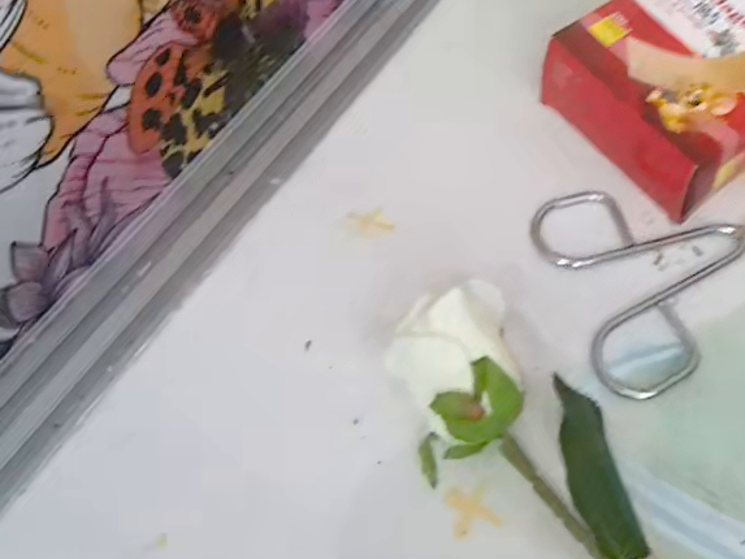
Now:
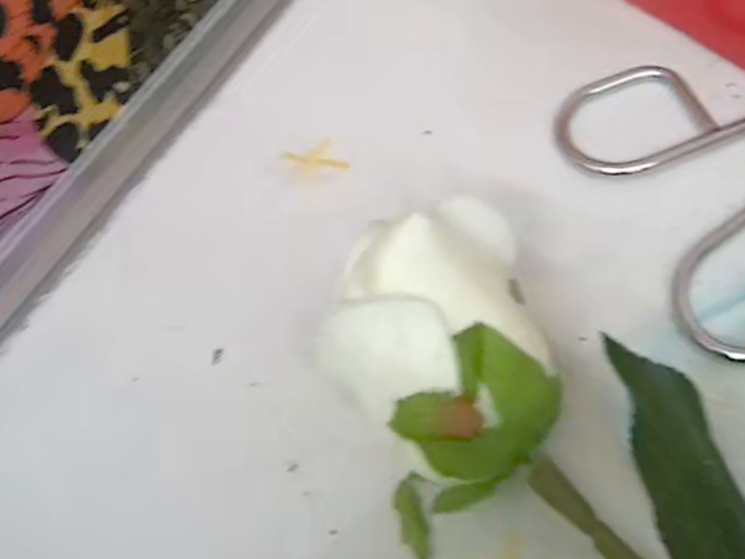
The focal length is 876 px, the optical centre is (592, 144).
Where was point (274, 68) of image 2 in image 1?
[334, 139]
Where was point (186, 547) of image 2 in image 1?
[286, 460]
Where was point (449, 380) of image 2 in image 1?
[467, 387]
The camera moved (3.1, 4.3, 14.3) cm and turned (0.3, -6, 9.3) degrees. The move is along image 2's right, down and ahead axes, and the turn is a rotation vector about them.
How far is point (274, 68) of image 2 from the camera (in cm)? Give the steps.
In image 1: (334, 139)
Lens distortion: small
With the camera's turn undone = (334, 139) rotated by (-0.3, 6, -9.3) degrees = (434, 177)
Shift in x = 434 - 274 = 160 px
Pixels from centre = 434 - 592 = -158 px
Depth = (focal length · move right - pixels from centre · move ahead) / shift = (876 · 3.1 - (-158) · 14.3) / 160 = (2715.6 - (-2259.4)) / 160 = 4975 / 160 = 31.1 cm
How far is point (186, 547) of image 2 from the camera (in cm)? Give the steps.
In image 1: (286, 460)
Lens distortion: small, but non-square pixels can throw off triangulation
Estimated depth ≈ 20.4 cm
